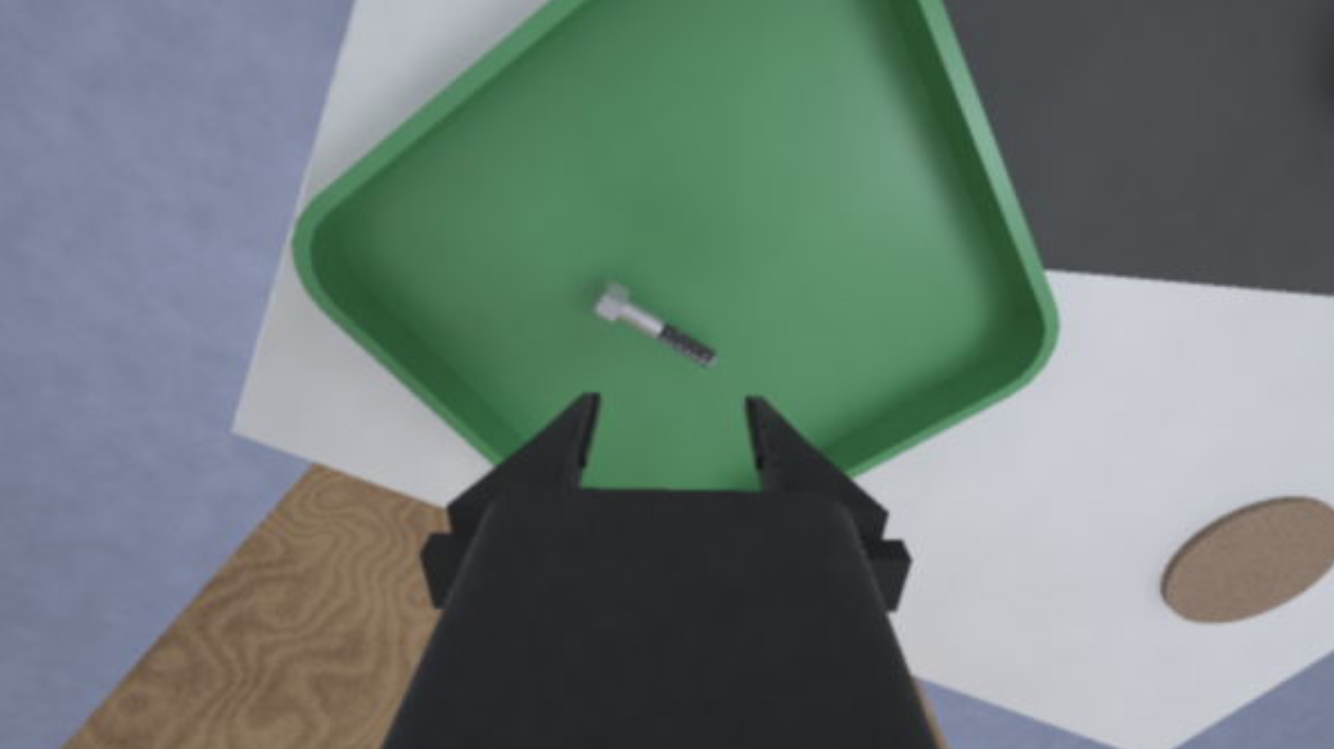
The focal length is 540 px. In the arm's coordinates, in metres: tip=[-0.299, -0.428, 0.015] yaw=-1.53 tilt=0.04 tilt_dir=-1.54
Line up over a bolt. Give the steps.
Bolt: pixel (648, 323)
Where the gripper would land: (669, 334)
Offset right in the picture ~ -0.008 m
Offset up in the picture ~ 0.005 m
Picture right, in the arm's axes = (cos(yaw), sin(yaw)) = (cos(-1.53), sin(-1.53)) = (0.041, -0.999)
Picture up, in the arm's axes = (-sin(yaw), cos(yaw)) = (0.999, 0.041)
Move = offset right * picture right + offset up * picture up = -0.008 * (0.041, -0.999) + 0.005 * (0.999, 0.041) = (0.005, 0.008) m
Goal = tip + move = (-0.299, -0.428) + (0.005, 0.008) = (-0.294, -0.420) m
Distance to move = sqrt(0.005**2 + 0.008**2) = 0.009 m
Already lined up (within 0.02 m)? 0.009 < 0.02, so yes
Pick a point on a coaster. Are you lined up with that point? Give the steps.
Coaster: pixel (1253, 560)
Where the gripper would land: (669, 334)
Offset right in the picture ~ 0.312 m
Offset up in the picture ~ -0.135 m
Picture right, in the arm's axes = (cos(yaw), sin(yaw)) = (cos(-1.53), sin(-1.53)) = (0.041, -0.999)
Picture up, in the arm's axes = (-sin(yaw), cos(yaw)) = (0.999, 0.041)
Move = offset right * picture right + offset up * picture up = 0.312 * (0.041, -0.999) + (-0.135) * (0.999, 0.041) = (-0.122, -0.317) m
Goal = tip + move = (-0.299, -0.428) + (-0.122, -0.317) = (-0.421, -0.745) m
Distance to move = sqrt((-0.122)**2 + (-0.317)**2) = 0.340 m
Lined up (within 0.02 m)? 0.340 >= 0.02, so no
